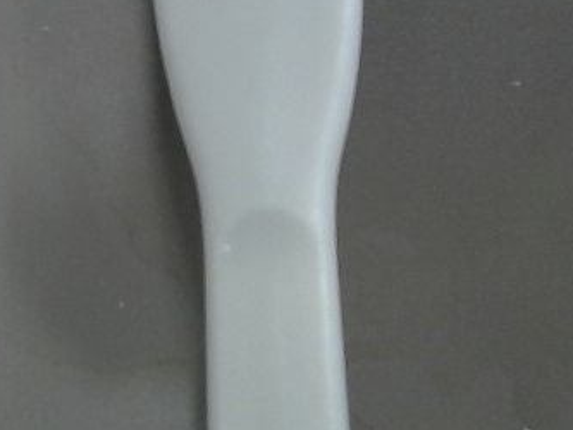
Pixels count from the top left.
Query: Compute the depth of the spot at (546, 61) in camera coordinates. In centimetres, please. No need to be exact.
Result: 19
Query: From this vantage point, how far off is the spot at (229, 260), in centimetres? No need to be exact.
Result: 14
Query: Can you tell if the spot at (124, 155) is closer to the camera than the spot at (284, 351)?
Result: No.
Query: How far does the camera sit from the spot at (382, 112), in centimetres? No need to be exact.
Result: 19
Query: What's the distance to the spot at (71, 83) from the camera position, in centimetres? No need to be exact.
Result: 19
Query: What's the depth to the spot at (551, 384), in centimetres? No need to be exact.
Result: 21
